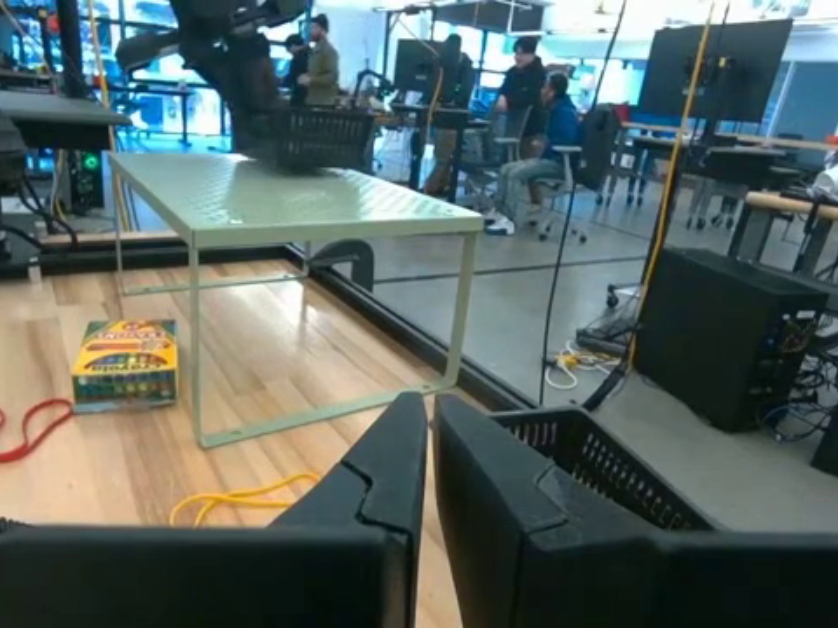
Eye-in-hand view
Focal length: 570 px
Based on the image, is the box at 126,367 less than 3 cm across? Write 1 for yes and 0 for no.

0

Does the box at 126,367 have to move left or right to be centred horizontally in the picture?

right

